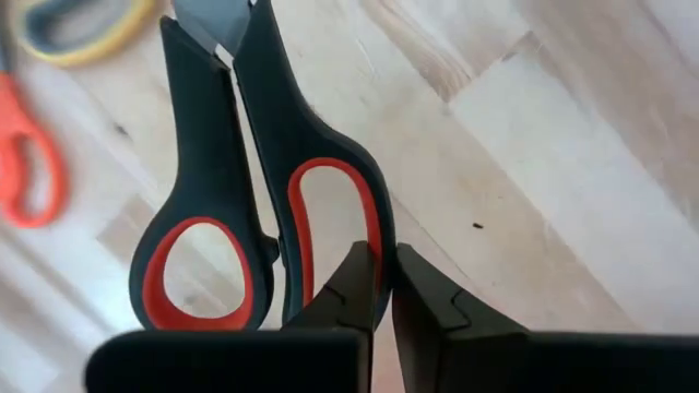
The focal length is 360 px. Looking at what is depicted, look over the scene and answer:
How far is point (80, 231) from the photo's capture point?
0.617 ft

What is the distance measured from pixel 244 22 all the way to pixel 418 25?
0.317 ft

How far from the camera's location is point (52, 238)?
191 mm

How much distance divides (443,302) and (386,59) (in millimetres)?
119

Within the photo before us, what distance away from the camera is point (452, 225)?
0.169 metres

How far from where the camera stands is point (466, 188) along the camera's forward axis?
164 millimetres

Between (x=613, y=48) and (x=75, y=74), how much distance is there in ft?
0.792

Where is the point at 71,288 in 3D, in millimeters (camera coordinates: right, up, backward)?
(-156, -51, -197)

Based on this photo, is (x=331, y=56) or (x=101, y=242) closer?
(x=331, y=56)

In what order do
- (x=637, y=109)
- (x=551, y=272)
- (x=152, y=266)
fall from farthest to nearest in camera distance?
(x=551, y=272)
(x=637, y=109)
(x=152, y=266)

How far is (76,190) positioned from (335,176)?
0.444ft

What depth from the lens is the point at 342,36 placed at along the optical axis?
15.4 centimetres

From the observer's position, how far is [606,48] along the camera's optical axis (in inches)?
5.72

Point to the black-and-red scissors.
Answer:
[257, 207]

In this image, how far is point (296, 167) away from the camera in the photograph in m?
0.088

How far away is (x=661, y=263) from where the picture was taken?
16.6 cm

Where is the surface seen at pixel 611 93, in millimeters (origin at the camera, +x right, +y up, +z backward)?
(112, 45, -150)

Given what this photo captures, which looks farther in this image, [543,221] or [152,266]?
[543,221]
